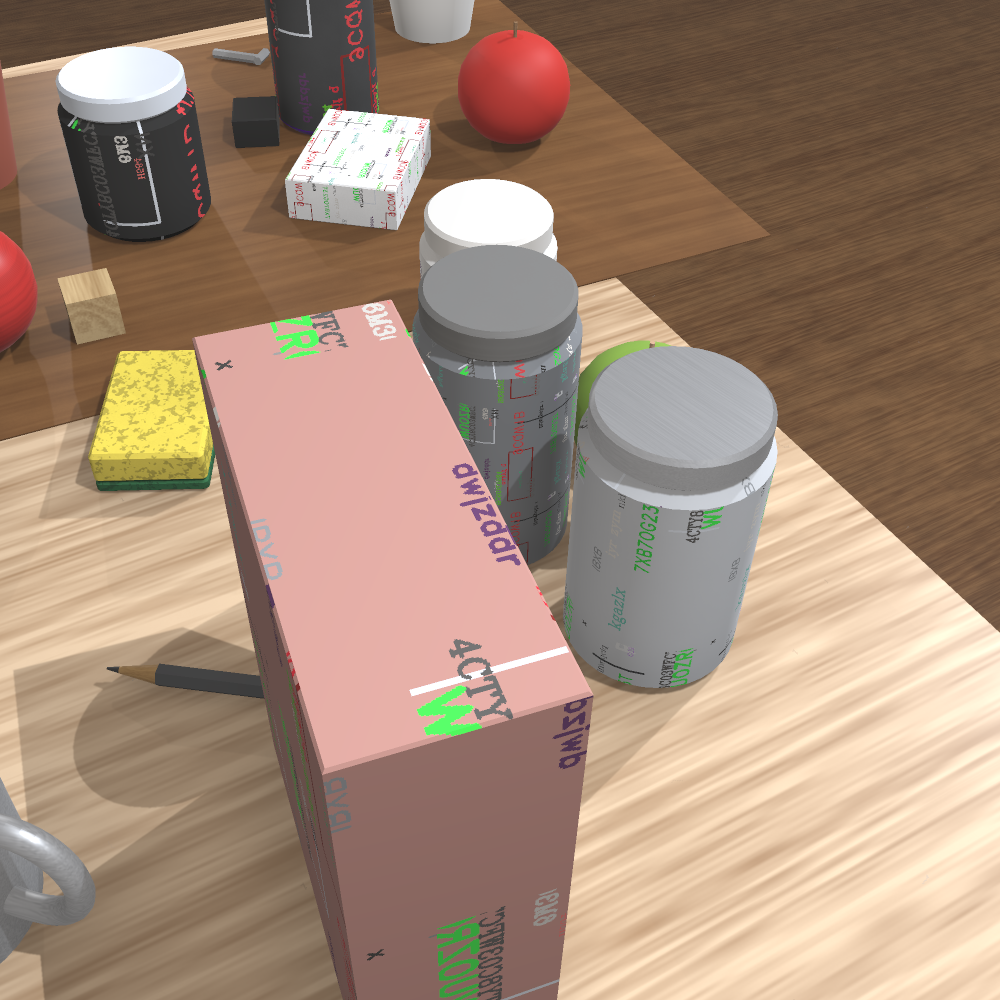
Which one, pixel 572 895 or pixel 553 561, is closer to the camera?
pixel 572 895

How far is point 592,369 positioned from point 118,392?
0.243 meters

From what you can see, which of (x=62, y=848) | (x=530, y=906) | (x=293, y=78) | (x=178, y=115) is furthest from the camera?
(x=293, y=78)

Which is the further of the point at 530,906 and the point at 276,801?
the point at 276,801

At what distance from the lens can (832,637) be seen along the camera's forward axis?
0.541 meters

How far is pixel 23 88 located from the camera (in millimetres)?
907

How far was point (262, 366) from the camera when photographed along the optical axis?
339 millimetres

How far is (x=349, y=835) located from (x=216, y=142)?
694 millimetres

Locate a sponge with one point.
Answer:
[153,425]

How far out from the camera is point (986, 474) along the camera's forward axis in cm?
196.1

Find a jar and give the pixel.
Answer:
[133, 143]

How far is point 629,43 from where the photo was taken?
3113 millimetres

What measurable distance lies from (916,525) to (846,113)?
138.3cm

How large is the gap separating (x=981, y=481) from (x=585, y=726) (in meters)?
1.848

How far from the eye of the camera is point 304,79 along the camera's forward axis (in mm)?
829

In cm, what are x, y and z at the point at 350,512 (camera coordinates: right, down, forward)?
(-3.7, 0.3, 29.8)

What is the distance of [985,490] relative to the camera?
1.934 meters

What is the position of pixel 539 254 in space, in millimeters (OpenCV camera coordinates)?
(17, -104, 507)

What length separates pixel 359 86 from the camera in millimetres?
843
